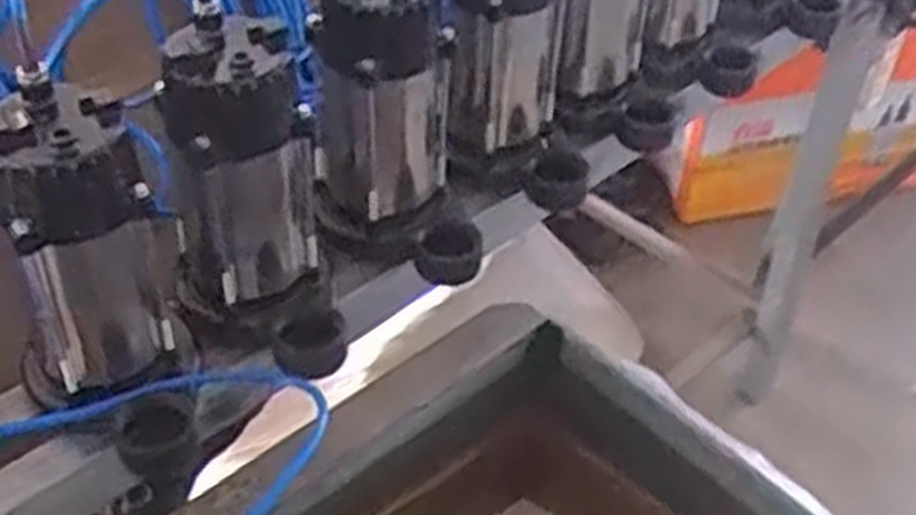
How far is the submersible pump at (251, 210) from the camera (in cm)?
80.5
